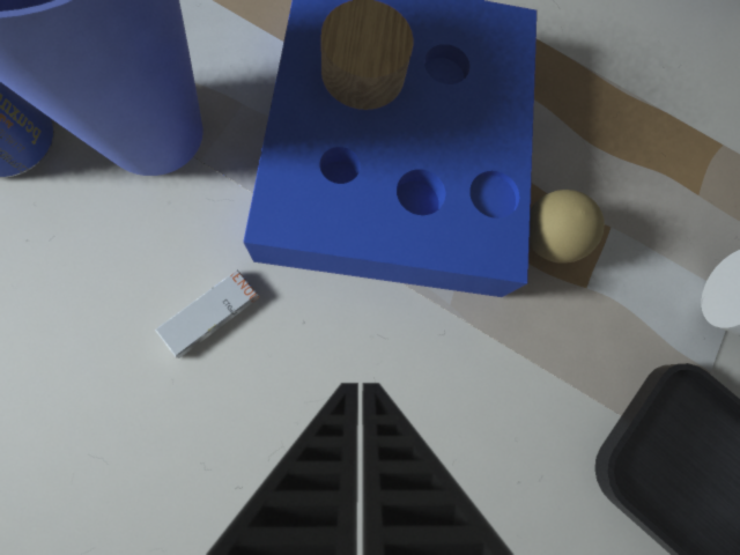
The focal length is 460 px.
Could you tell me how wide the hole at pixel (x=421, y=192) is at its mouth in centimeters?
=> 3
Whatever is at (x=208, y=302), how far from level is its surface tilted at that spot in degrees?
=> 0
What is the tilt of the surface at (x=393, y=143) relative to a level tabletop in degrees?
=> 0
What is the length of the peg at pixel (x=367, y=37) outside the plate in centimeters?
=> 3
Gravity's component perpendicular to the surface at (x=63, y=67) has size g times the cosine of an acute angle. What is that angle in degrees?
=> 83
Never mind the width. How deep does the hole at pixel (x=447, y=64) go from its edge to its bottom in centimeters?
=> 1
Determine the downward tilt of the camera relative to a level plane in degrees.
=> 75
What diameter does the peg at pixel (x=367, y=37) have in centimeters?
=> 5
